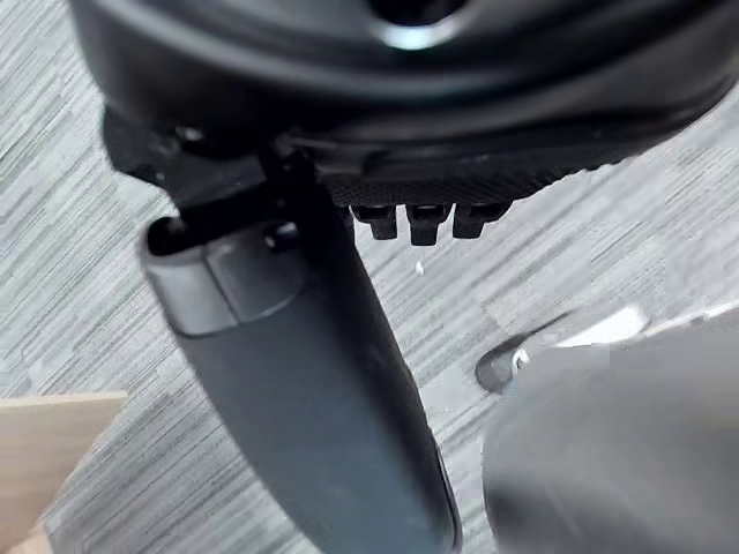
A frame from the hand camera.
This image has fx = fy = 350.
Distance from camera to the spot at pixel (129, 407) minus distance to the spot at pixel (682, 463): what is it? 24.2 inches
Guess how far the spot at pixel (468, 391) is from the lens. 22.0 inches
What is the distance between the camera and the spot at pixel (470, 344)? 22.4 inches
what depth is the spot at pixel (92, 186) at 34.1 inches
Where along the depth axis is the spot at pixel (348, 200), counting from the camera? 2.9 inches
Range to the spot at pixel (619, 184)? 21.7 inches
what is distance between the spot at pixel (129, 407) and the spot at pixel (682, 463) 34.8 inches
